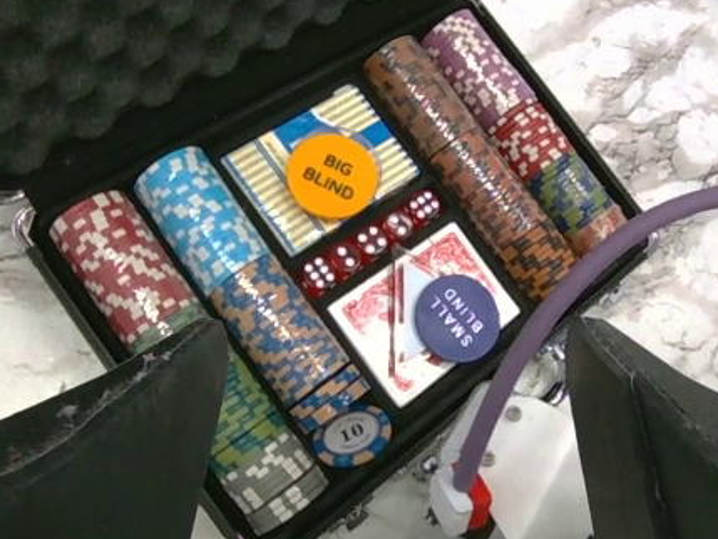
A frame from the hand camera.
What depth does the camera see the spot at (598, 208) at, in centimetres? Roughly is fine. 41 centimetres
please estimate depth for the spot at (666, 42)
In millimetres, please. 517 millimetres
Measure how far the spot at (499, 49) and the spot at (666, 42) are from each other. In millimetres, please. 174 millimetres
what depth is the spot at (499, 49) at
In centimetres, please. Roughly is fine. 43 centimetres
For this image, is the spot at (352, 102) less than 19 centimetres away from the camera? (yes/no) No
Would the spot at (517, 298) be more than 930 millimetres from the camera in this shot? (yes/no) No
